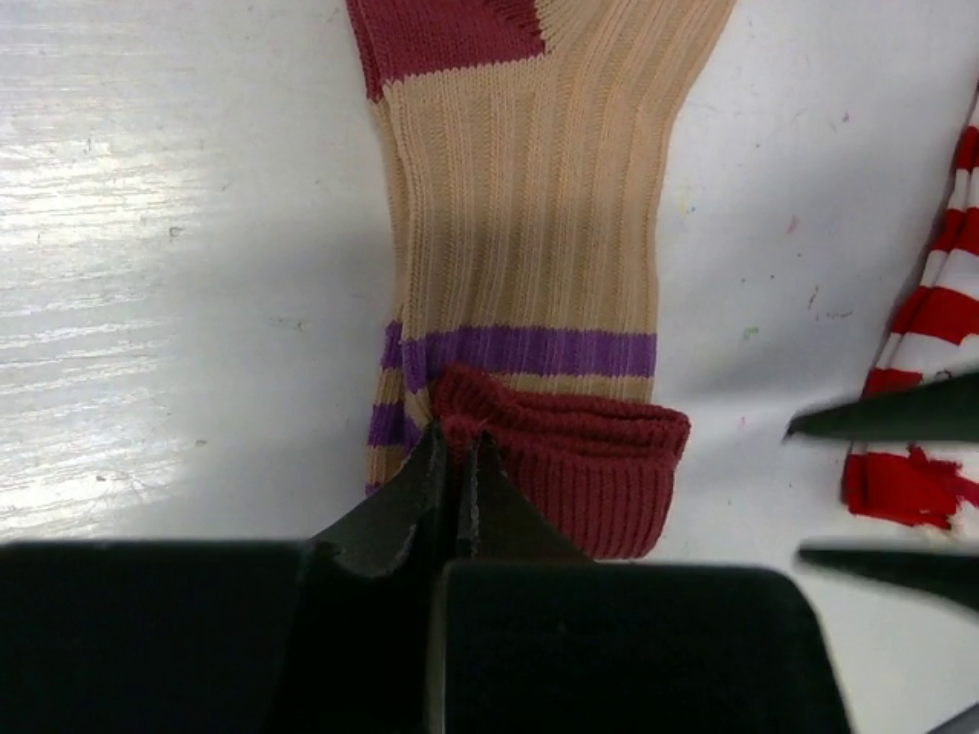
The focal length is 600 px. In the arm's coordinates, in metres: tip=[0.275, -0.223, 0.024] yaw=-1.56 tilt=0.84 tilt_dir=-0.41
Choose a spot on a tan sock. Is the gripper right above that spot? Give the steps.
Tan sock: at (528, 214)
Going straight down, the gripper lands at: (443, 429)
Gap right in the image ~ 0.019 m
Gap up in the image ~ 0.057 m
Image right, in the arm's axes = (cos(yaw), sin(yaw)) = (cos(-1.56), sin(-1.56)) = (0.011, -1.000)
Image up, in the arm's axes = (-sin(yaw), cos(yaw)) = (1.000, 0.011)
Move = gap right * image right + gap up * image up = 0.019 * (0.011, -1.000) + 0.057 * (1.000, 0.011) = (0.057, -0.018) m
Goal = tip + move = (0.275, -0.223) + (0.057, -0.018) = (0.332, -0.241) m
Distance to move = sqrt(0.057**2 + (-0.018)**2) = 0.060 m
Lined up (within 0.02 m)? 0.060 >= 0.02, so no
